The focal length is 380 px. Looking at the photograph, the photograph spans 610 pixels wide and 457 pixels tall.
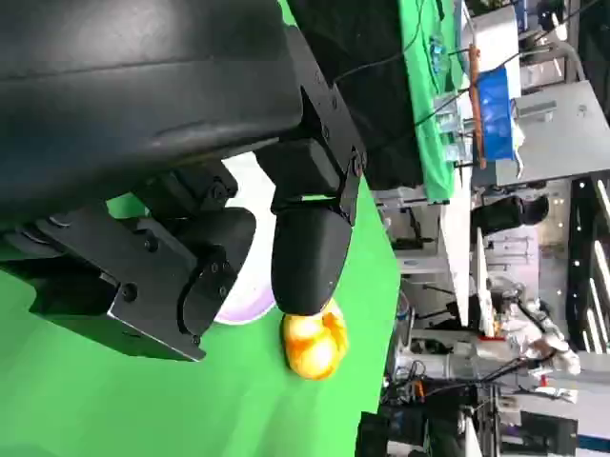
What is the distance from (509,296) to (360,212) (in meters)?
3.358

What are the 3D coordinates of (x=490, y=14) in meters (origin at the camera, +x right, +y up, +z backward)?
(0.954, 1.146, -1.964)

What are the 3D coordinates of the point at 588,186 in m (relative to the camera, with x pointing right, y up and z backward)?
(2.798, 0.443, -3.731)

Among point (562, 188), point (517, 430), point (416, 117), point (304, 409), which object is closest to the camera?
point (304, 409)

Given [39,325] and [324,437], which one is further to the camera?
[324,437]

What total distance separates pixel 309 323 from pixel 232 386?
10.8cm

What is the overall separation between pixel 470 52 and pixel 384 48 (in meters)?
0.518

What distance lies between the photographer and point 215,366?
1.059 feet

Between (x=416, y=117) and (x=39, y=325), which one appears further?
(x=416, y=117)

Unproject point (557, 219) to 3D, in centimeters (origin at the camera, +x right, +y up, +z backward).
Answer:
(263.6, 11.3, -397.1)

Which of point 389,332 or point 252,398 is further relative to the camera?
point 389,332

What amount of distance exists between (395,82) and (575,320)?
4.401m

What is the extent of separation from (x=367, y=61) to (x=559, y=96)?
0.943m

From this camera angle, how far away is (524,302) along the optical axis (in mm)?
3204

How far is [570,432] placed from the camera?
2649mm

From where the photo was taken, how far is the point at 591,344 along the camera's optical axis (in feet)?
12.605

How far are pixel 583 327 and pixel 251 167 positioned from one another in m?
4.833

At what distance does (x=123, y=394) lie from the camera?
0.246 meters

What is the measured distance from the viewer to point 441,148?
39.89 inches

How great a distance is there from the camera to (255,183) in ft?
1.278

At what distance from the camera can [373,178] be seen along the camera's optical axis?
112.2 centimetres

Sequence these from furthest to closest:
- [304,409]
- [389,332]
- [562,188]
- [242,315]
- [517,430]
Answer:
[562,188] > [517,430] > [389,332] > [304,409] > [242,315]

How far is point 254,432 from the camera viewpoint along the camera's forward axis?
14.16 inches
